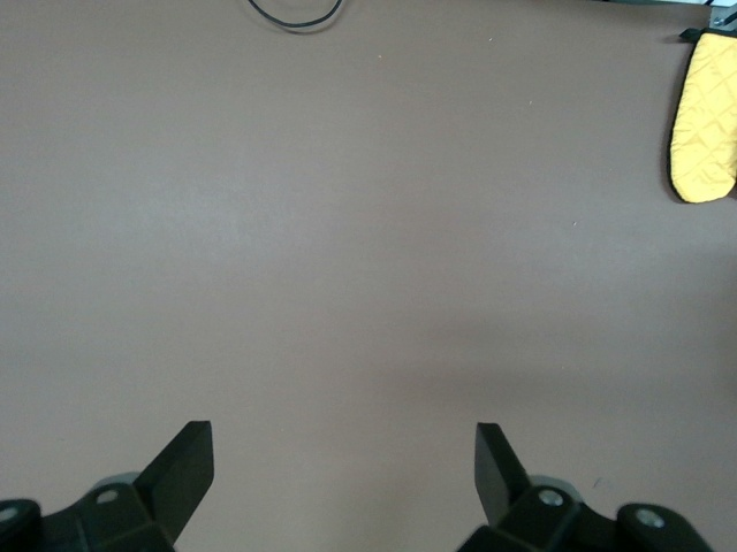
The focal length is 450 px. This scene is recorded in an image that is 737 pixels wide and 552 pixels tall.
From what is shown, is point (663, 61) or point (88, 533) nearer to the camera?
point (88, 533)

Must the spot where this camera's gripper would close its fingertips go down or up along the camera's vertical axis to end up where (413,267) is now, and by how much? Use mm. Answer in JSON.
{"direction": "up", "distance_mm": 81}

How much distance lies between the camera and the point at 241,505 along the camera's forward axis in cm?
62.4

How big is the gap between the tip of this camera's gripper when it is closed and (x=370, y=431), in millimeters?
486

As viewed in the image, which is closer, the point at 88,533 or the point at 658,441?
the point at 88,533

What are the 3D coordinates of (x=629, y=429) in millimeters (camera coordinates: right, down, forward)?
(371, 215, 639)

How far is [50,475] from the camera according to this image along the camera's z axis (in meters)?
0.614

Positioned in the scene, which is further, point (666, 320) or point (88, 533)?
point (666, 320)

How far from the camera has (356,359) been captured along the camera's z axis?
0.623 m

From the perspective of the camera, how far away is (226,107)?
61.0cm

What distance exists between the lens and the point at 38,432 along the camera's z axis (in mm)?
612

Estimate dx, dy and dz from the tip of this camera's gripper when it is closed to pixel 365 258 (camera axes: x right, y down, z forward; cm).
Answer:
(0.1, -9.4, 45.6)

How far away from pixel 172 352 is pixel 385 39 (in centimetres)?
52.4

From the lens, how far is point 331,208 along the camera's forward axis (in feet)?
2.025

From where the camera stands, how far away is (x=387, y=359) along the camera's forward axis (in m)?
0.624

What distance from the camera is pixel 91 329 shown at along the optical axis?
0.611 metres

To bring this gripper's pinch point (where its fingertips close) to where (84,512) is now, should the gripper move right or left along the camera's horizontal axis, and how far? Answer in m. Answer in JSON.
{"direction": "left", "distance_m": 0.057}

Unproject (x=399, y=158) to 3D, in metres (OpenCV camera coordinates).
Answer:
(0.037, -0.171, 0.619)

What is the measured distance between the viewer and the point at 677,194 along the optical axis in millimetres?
632

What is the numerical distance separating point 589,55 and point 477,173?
0.231 meters

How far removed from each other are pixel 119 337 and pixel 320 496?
0.358m

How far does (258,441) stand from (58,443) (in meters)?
0.277

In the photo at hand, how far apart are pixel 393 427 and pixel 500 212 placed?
0.338 meters

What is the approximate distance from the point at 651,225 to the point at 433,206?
0.315 meters

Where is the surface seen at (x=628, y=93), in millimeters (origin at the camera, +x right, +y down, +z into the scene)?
(363, -266, 627)
